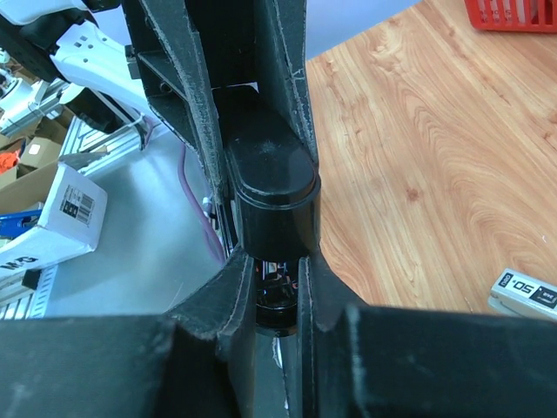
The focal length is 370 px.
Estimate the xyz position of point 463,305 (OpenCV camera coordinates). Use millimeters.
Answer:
(163, 85, 329)

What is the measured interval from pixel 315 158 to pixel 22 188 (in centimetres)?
71.1

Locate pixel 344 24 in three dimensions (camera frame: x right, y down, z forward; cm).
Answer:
(11.3, -31.6, 63.7)

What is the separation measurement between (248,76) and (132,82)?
0.917 ft

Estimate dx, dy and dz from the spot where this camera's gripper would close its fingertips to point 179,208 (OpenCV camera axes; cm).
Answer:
(-14.7, -1.8, 43.3)

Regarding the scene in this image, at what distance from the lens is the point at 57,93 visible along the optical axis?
1.120 metres

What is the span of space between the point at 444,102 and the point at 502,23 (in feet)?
0.396

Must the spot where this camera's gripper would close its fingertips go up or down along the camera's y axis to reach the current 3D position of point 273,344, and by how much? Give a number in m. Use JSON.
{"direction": "down", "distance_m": 0.121}

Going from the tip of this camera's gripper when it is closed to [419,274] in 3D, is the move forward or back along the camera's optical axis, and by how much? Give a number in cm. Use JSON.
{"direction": "forward", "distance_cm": 21.2}

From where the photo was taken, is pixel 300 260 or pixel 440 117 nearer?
pixel 300 260

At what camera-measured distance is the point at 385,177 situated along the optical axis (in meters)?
0.441

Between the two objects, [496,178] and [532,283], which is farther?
[496,178]

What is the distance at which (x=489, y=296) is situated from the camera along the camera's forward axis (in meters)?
0.317

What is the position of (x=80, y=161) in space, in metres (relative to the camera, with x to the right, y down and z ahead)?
(-0.382, -0.092, 0.712)

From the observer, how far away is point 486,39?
482 mm

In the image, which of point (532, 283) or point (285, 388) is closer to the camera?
point (532, 283)

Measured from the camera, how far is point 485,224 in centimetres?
35.9

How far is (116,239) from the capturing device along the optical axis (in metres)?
0.617

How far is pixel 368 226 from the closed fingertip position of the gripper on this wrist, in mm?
287

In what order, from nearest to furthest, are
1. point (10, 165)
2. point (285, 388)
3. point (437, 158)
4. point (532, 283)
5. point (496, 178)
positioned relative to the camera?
point (532, 283) < point (285, 388) < point (496, 178) < point (437, 158) < point (10, 165)

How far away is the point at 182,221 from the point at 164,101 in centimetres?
41.0

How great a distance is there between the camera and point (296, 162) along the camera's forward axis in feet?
0.389

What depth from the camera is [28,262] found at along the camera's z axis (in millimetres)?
620

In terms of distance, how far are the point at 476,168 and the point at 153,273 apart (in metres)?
0.433

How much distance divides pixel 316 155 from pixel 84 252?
610 mm

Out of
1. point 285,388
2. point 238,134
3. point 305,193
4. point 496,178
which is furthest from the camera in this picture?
point 496,178

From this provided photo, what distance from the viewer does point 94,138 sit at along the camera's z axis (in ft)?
2.872
